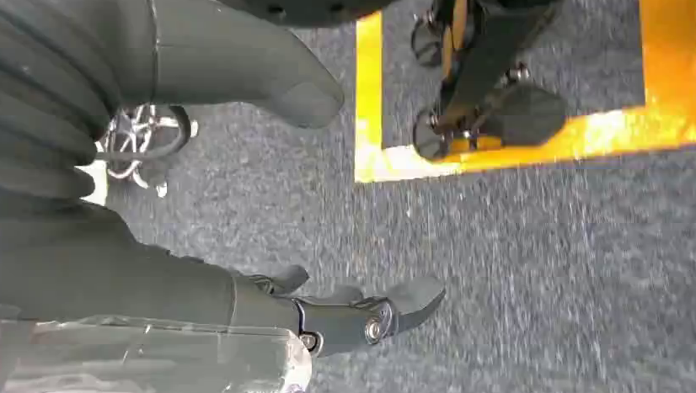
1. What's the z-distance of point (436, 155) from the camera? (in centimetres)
59
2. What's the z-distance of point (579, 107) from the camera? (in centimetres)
50
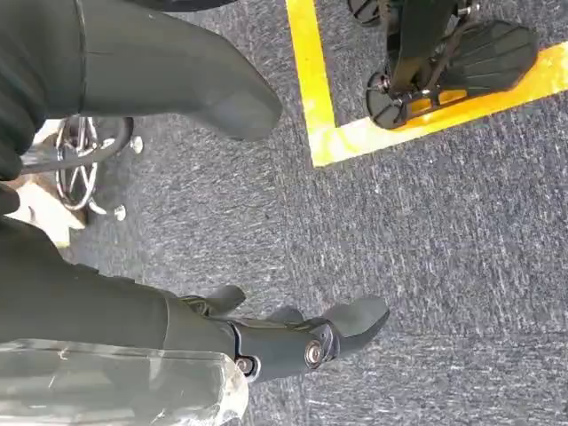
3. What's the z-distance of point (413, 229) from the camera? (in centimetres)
56
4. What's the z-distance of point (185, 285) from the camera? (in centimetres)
89
